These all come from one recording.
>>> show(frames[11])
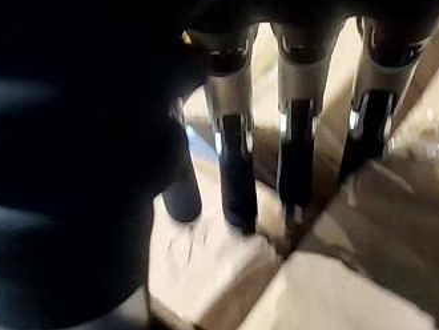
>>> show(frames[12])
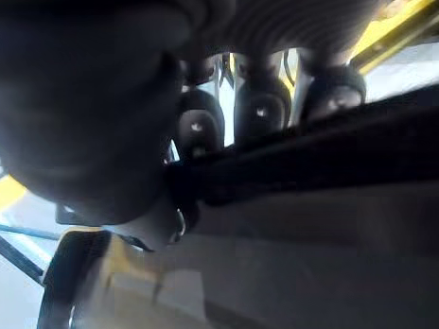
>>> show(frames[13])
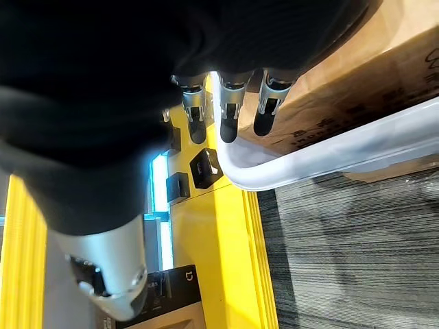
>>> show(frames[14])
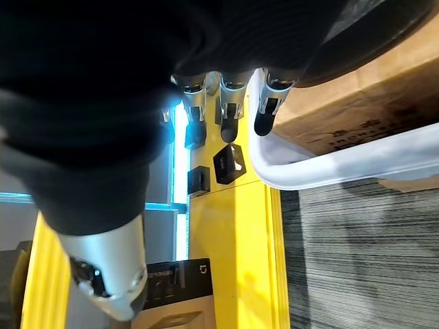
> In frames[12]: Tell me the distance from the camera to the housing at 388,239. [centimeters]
7.5
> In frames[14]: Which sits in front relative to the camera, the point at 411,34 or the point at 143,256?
point at 143,256
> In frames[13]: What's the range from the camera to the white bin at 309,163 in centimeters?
16.6
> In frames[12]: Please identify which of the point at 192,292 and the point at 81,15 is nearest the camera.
point at 81,15
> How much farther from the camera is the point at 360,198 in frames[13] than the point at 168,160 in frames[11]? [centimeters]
44.2
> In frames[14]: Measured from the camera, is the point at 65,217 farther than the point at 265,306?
no
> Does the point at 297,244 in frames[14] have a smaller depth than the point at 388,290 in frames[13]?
no
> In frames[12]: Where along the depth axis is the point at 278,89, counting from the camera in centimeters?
10.2
